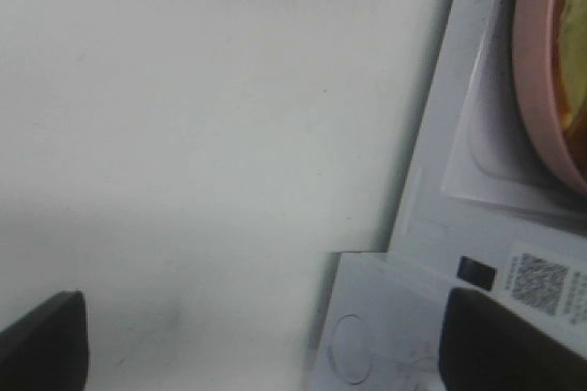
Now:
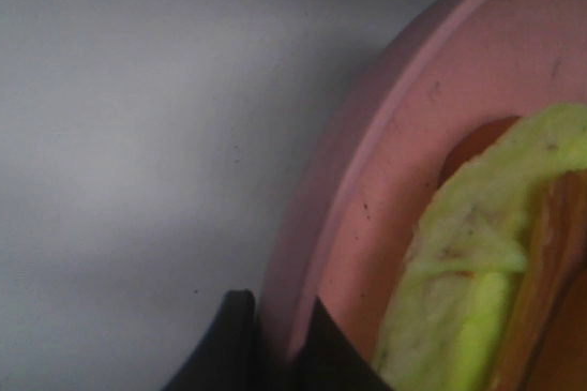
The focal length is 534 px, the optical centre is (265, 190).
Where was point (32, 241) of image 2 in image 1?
[215, 59]
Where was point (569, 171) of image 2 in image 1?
out of view
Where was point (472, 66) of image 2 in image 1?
out of view
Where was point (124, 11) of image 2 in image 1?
out of view
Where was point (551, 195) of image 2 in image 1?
out of view
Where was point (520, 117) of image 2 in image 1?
out of view
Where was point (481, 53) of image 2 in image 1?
out of view
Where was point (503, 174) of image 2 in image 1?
out of view
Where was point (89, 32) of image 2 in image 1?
out of view
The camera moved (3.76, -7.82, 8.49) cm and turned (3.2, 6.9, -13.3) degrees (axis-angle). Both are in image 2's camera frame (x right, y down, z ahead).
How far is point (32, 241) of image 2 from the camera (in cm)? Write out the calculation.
Same point in image 1: (215, 59)
Lens distortion: small
Without the rotation = (215, 59) rotated by (-3.2, -6.9, 13.3) degrees = (179, 73)
Shift in y = 73 - 241 = -168 px
Pixels from centre = 73 - 190 = -117 px
Depth = (focal length * move down - pixels from centre * move ahead) / shift = (534 * (-7.82) - (-117) * 8.49) / (-168) = (-4175.88 - (-993.33)) / (-168) = -3182.55 / (-168) = 18.9 cm
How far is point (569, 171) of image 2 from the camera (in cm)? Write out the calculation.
Same point in image 1: out of view, so can't triangulate
Estimated depth: about 13.0 cm
